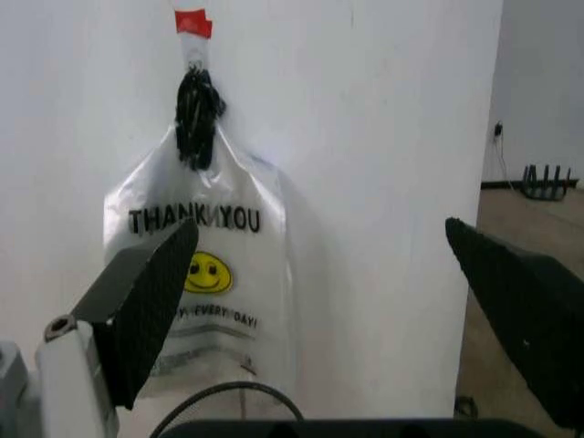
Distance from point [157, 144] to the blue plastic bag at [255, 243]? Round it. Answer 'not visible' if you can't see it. not visible
Along the viewing direction, how far away is point [430, 63]? Round it. approx. 50 centimetres
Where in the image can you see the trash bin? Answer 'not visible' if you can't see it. not visible
What depth does the camera see the bag at [219, 292] at? Round it. Answer 'not visible' if you can't see it. approx. 54 centimetres
